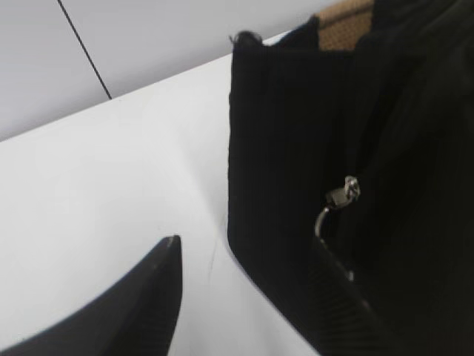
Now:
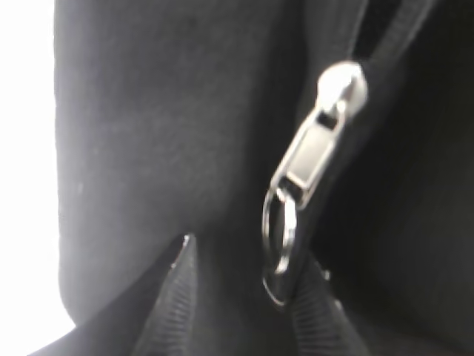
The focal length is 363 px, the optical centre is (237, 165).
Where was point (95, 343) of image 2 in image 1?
on the gripper
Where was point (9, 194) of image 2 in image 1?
[204, 198]
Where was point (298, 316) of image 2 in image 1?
on the gripper
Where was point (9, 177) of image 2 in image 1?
[202, 187]
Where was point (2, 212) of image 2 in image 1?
[203, 210]
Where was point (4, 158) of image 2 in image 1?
[197, 173]
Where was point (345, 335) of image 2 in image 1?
on the gripper
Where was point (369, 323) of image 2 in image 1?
on the gripper
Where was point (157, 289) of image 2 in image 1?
on the gripper
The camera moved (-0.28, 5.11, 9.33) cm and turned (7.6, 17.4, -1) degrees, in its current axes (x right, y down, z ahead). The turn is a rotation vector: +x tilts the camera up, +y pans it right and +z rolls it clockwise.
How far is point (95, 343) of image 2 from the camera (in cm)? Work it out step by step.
Same point in image 1: it moves with the camera, so can't triangulate
Depth by eye: about 6.4 cm
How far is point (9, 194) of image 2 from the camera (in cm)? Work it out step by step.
Same point in image 1: (204, 198)
Lens distortion: small
With the camera's turn undone = (204, 198) rotated by (-7.6, -17.4, 1) degrees = (83, 251)
Parallax in x = 83 - 9 = 74 px
Pixels from centre = 83 - 237 = -154 px
Depth = (focal length * move right - pixels from centre * move ahead) / parallax = (363 * (-0.28) - (-154) * 9.33) / 74 = (-101.64 - (-1436.82)) / 74 = 1335.18 / 74 = 18.0 cm
